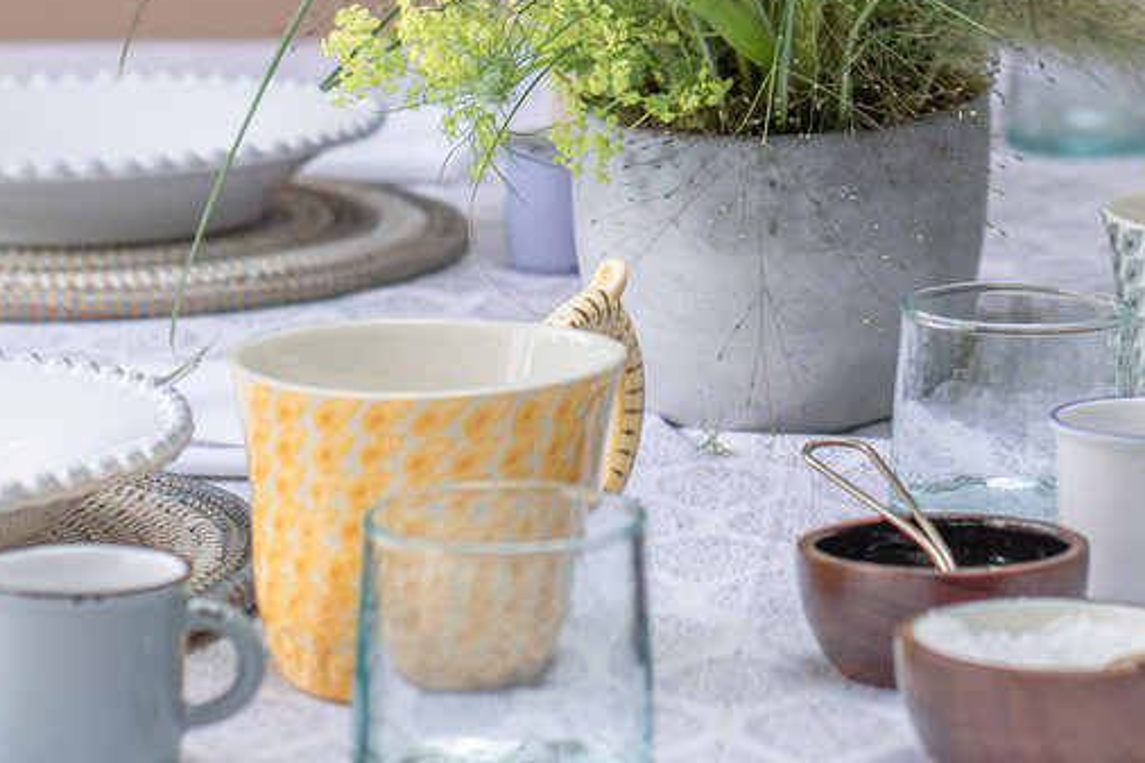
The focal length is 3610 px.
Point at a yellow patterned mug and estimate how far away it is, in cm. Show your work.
Pixel: (415, 438)
Edge pixels: (252, 542), (623, 315)
Apparent span = √((623 - 252)² + (542 - 315)²) = 435 px
Actual span ≈ 13.8 cm
Distance from the camera = focal length · actual span / apparent span = 3610 · 13.8 / 435 = 114.5 cm
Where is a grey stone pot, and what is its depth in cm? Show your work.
Pixel: (784, 263)
Edge pixels: (630, 309), (987, 195)
Apparent span = √((987 - 630)² + (309 - 195)²) = 375 px
Actual span ≈ 14.7 cm
Distance from the camera = focal length · actual span / apparent span = 3610 · 14.7 / 375 = 141.5 cm
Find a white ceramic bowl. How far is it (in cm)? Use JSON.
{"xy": [62, 155], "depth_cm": 187.3}
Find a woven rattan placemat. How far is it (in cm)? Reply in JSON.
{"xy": [96, 281], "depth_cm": 161.6}
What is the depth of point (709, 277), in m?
1.412
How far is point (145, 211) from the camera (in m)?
1.676
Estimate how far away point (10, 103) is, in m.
1.892
